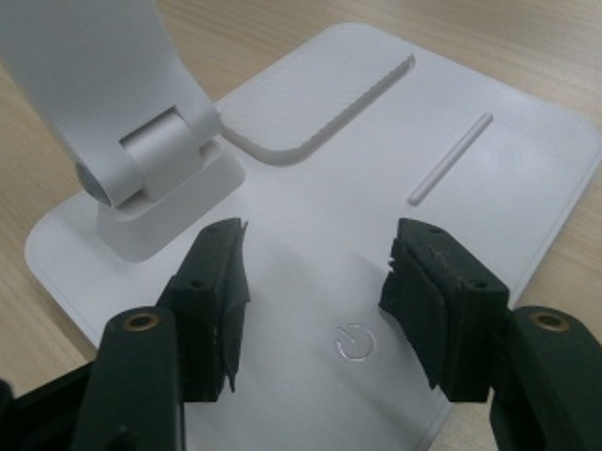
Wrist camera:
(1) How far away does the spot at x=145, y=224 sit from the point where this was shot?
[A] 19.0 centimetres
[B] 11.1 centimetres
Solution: B
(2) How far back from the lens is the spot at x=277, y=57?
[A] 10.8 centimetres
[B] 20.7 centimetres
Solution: B
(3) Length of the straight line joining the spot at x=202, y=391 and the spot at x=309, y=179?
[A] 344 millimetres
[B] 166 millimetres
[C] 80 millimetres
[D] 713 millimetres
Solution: C
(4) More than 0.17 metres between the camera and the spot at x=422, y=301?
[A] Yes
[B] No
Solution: B
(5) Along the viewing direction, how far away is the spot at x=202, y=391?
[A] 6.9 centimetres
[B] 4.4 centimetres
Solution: A
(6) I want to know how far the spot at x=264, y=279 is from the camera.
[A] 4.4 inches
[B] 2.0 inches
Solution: A
